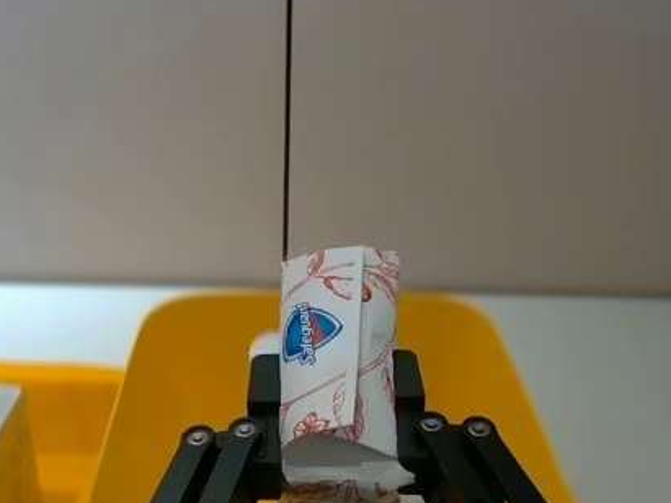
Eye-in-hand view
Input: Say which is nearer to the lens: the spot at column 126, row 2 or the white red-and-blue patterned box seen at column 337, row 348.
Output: the white red-and-blue patterned box seen at column 337, row 348
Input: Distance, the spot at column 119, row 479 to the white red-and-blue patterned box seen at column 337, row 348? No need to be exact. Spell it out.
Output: one hundred eighty-nine millimetres
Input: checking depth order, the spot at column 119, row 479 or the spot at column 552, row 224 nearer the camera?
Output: the spot at column 119, row 479
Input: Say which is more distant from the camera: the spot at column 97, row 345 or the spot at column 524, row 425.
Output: the spot at column 97, row 345
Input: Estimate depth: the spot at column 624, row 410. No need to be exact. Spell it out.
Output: four hundred eighty-two millimetres
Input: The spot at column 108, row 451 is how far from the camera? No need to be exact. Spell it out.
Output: two hundred seventy-three millimetres
